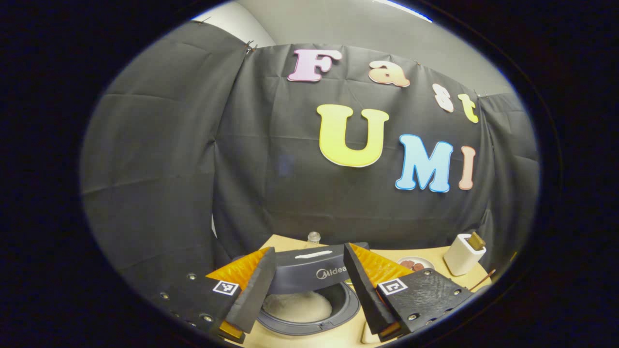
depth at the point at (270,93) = 70.4 cm
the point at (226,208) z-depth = 75.2 cm
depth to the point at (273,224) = 75.5 cm
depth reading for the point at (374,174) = 67.8 cm
